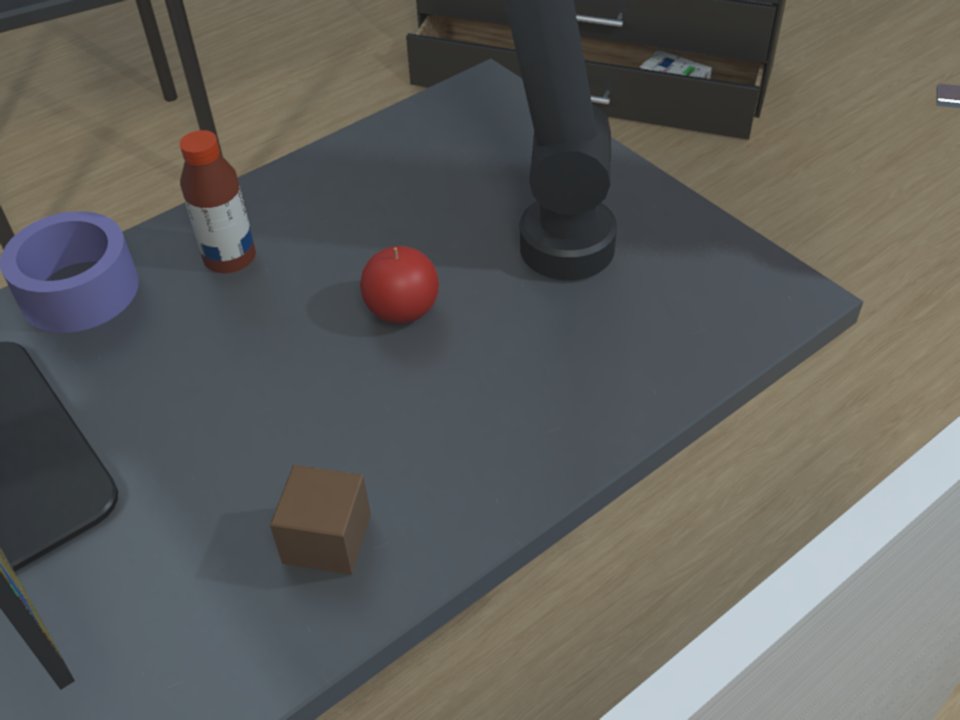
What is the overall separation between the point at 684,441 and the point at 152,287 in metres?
0.48

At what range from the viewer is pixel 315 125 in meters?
2.12

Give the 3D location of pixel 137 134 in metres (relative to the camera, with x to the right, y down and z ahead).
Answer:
(-0.689, -0.454, 2.119)

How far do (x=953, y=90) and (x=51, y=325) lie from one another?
29.49 inches

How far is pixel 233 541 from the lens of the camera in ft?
2.46

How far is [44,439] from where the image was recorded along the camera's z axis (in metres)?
0.80

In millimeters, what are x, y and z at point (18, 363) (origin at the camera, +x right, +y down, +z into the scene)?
(-376, 3, 858)

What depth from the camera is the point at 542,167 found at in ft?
2.74

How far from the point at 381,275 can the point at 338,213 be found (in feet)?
0.54

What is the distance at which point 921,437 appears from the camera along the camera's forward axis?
5.093 ft

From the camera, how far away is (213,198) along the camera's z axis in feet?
2.88

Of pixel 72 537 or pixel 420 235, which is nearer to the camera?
pixel 72 537

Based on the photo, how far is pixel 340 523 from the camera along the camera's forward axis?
0.70 metres

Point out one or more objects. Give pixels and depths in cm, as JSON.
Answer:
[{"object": "cube", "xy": [321, 519], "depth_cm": 69.9}]

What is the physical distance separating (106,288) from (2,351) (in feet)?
0.32

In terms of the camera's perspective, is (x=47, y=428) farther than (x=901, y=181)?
No

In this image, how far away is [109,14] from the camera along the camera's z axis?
2.44 metres

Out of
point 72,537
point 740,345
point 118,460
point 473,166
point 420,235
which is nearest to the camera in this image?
point 72,537
